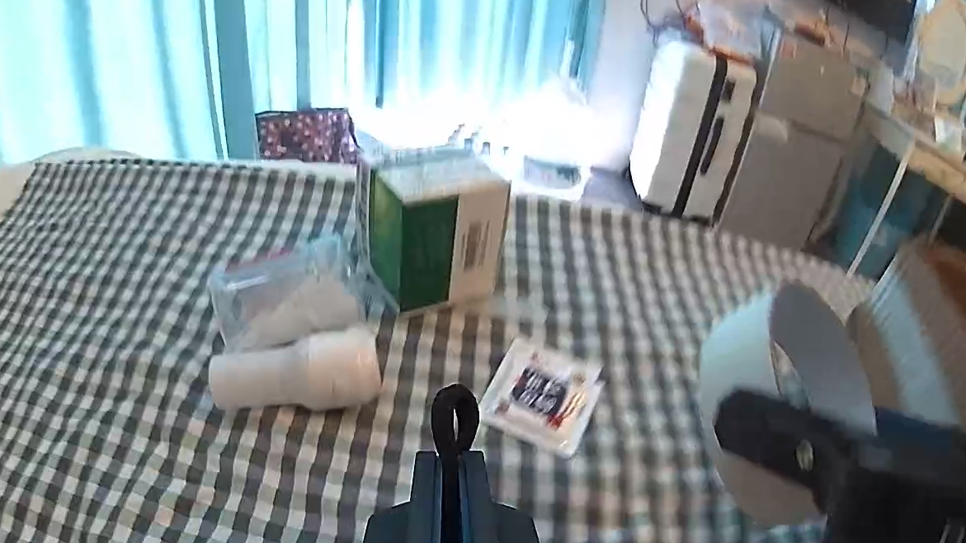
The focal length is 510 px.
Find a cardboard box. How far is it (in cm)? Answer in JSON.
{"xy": [432, 213], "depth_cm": 28.0}
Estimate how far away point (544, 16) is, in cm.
156.7
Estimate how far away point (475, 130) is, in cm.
148.4
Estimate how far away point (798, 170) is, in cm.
129.9
